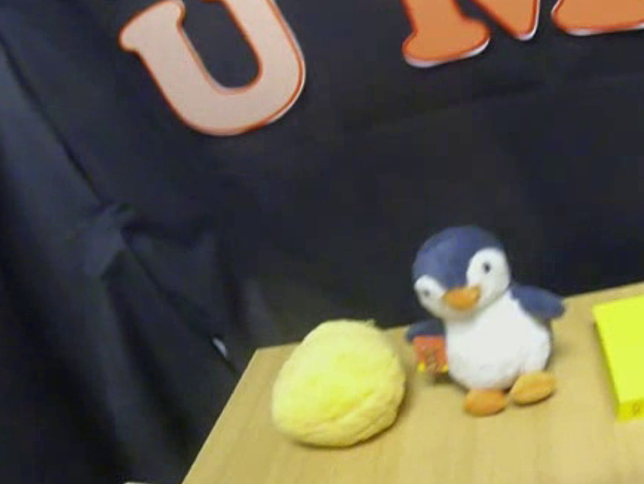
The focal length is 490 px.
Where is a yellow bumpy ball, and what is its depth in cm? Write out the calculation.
Location: (342, 373)
Endpoints: (275, 383), (404, 383)
Apparent span = 404 - 275 = 129 px
True span ~ 14.6 cm
Distance = focal length * true span / apparent span = 490 * 14.6 / 129 = 55.5 cm
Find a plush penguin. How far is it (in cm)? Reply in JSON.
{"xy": [493, 314], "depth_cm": 48.5}
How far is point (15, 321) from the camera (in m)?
0.797
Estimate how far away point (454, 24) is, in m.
0.523
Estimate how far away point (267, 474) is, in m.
0.581
